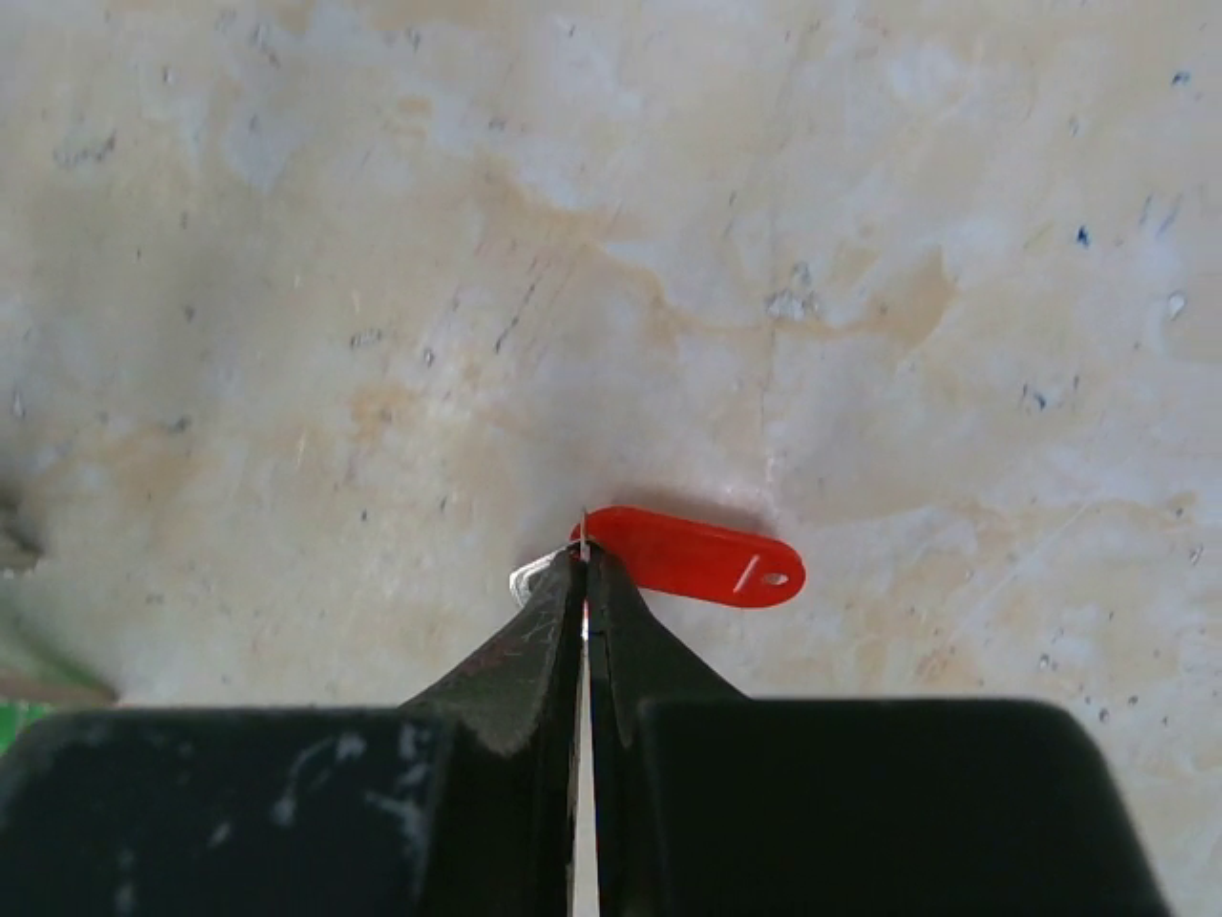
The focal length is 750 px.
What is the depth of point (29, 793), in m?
0.031
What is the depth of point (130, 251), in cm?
14.4
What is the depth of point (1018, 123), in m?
0.149
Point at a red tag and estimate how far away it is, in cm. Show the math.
Pixel: (673, 554)
Edges: (586, 536), (802, 584)
Apparent size = √((802 - 586)² + (584 - 536)²) = 221 px
Physical size ≈ 4.7 cm
Depth = focal length · physical size / apparent size = 750 · 4.7 / 221 = 16.0 cm
